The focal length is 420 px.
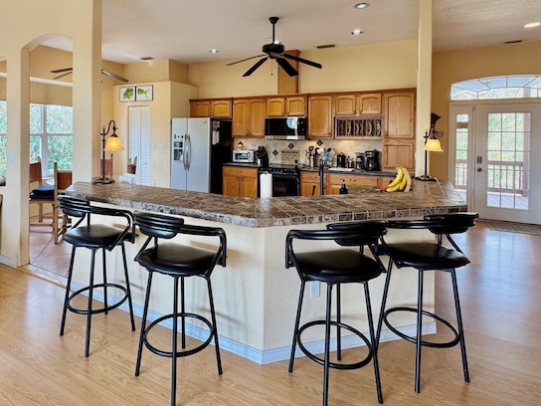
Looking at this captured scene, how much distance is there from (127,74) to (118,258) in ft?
20.7

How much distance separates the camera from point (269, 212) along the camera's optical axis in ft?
7.80

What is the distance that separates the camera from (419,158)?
14.1 ft

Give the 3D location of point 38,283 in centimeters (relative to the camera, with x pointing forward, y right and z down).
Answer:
(389, -218, 75)

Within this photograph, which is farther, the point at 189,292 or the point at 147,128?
the point at 147,128

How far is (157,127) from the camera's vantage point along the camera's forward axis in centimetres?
804

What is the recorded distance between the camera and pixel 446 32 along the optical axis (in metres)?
5.96

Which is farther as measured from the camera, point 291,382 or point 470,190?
point 470,190

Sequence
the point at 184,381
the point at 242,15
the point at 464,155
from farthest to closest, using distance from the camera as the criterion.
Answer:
the point at 464,155 → the point at 242,15 → the point at 184,381

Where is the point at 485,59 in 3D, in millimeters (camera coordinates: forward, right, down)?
(7008, 3493, -2335)

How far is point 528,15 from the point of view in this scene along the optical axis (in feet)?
17.2

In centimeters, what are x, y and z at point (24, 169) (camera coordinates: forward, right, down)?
(433, -258, -35)

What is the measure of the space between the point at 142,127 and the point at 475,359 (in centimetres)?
720

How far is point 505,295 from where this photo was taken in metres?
3.83

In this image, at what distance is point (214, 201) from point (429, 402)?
1.66 meters

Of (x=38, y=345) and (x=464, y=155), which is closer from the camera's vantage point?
(x=38, y=345)

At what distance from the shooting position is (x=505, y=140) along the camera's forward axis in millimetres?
7195

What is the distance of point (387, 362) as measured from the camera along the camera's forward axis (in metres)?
2.59

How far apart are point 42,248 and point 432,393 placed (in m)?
4.74

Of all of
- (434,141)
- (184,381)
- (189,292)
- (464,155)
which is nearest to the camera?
(184,381)

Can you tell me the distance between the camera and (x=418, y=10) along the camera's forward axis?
16.5 feet

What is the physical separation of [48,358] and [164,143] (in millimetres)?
5939

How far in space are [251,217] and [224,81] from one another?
650 centimetres
